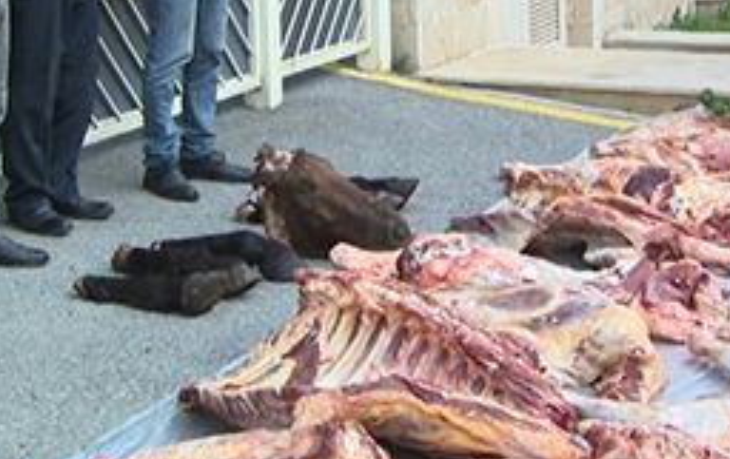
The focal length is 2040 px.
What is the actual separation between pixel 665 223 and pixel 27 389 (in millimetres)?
2463

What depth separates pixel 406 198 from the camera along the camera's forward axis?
805 cm

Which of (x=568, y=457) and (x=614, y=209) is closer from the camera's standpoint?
(x=568, y=457)

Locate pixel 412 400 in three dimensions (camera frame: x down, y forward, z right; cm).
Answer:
(41, 492, 11)

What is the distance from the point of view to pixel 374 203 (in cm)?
730

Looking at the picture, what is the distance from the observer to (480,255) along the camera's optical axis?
620cm

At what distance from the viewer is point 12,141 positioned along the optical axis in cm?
715

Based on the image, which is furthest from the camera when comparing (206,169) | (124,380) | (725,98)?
(725,98)

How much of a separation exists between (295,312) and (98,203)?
1.62 m

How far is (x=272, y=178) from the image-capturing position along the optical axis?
722 centimetres

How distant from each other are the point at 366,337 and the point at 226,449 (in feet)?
2.32

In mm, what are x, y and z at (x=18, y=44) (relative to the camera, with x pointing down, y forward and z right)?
(-630, 7028, -1167)

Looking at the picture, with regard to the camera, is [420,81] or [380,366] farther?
[420,81]

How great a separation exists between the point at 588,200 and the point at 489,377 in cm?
226

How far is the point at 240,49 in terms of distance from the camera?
963 centimetres

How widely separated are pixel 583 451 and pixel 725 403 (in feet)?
1.51

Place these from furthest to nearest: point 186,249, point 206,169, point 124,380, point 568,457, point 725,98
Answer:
point 725,98
point 206,169
point 186,249
point 124,380
point 568,457

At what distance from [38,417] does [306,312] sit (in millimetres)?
744

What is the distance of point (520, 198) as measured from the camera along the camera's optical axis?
7.64m

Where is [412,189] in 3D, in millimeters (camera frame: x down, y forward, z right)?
(-157, 8100, 186)

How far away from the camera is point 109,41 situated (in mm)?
8553

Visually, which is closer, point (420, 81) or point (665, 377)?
point (665, 377)

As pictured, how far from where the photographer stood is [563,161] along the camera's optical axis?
9.08m
